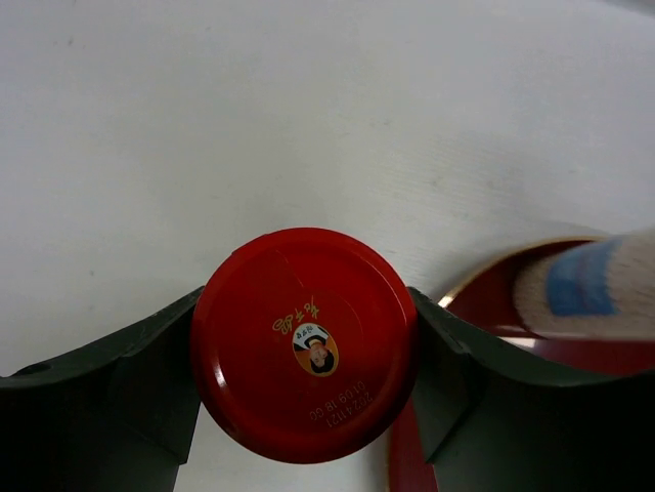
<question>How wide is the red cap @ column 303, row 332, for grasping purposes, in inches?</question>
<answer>The red cap @ column 303, row 332: about 2.5 inches.</answer>
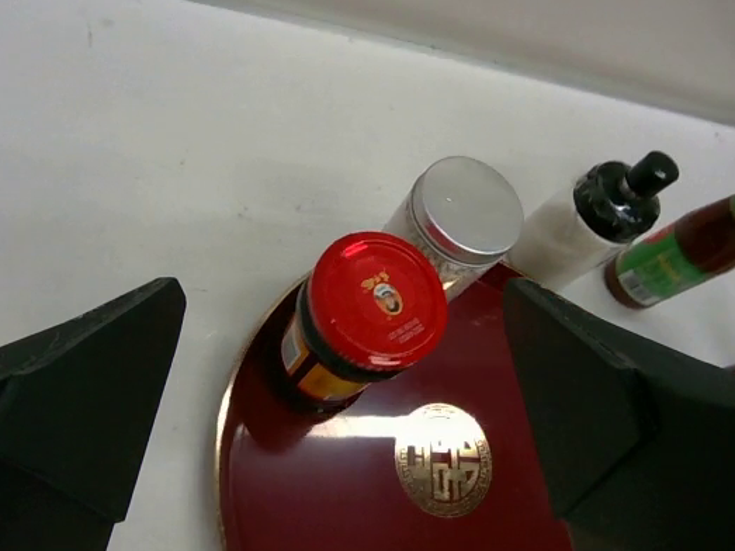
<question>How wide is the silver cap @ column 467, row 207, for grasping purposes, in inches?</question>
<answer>The silver cap @ column 467, row 207: about 2.2 inches.</answer>
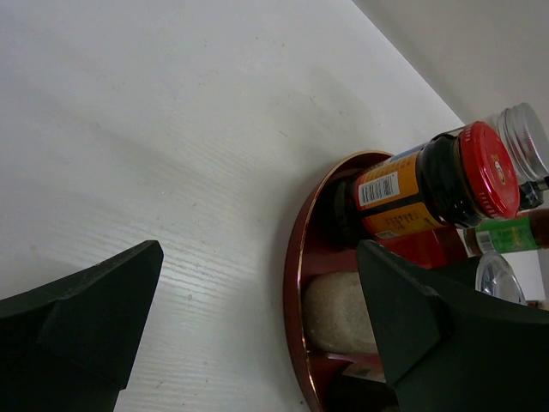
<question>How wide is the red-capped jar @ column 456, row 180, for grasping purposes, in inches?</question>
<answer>The red-capped jar @ column 456, row 180: about 2.3 inches.</answer>
